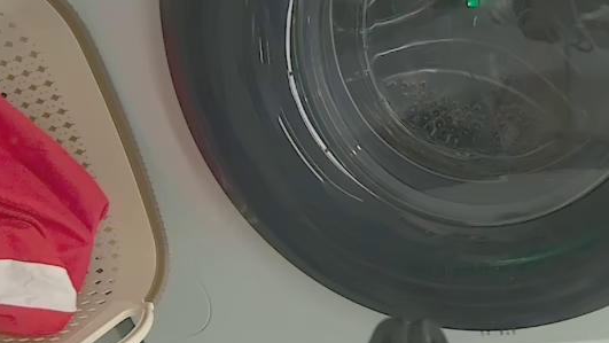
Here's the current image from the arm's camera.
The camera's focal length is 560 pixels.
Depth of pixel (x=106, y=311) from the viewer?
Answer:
0.474 m
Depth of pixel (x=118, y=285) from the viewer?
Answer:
0.500 m
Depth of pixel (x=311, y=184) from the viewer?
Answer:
0.508 m
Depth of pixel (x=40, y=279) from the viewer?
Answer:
0.436 m
